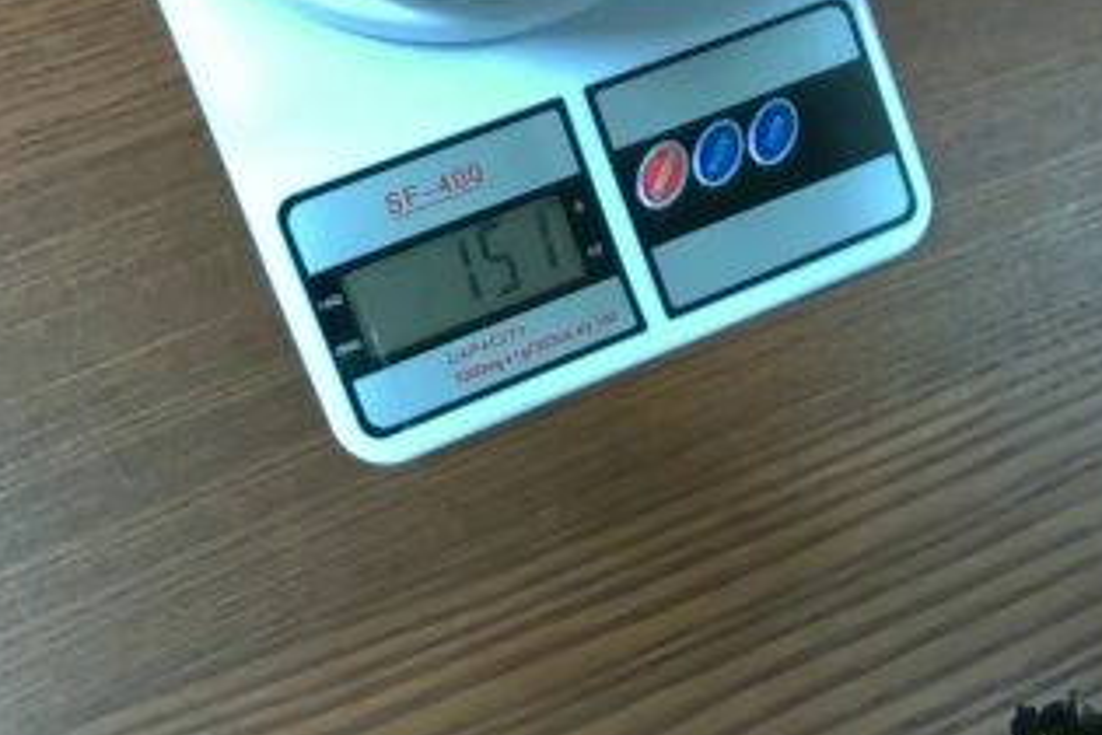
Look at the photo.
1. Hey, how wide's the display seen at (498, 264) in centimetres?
2.0
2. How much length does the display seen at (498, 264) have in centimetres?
5.1
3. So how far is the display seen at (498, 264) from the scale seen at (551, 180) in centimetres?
2.2
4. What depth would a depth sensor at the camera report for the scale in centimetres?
25.3
